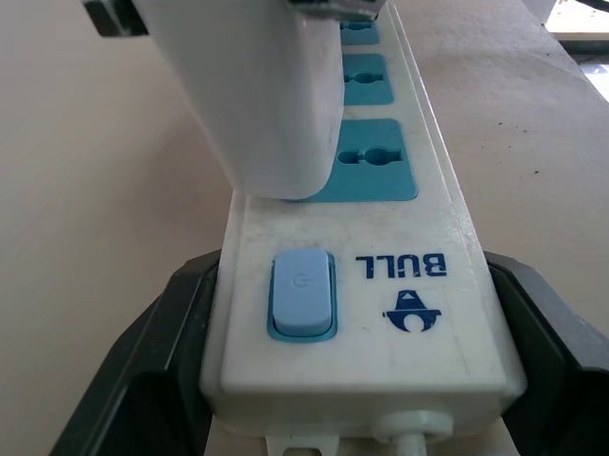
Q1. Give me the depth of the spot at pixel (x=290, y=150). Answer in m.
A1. 0.077 metres

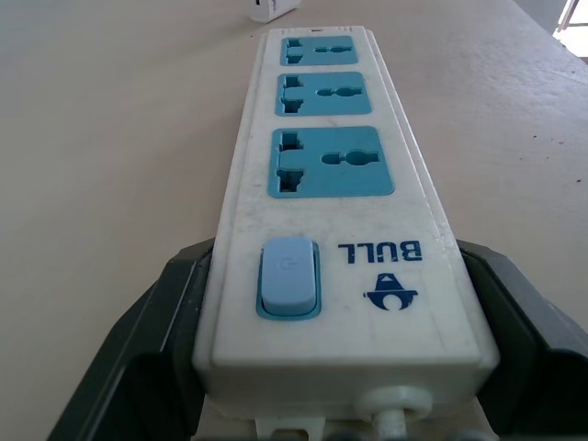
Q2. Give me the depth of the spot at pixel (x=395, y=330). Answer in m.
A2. 0.066 metres

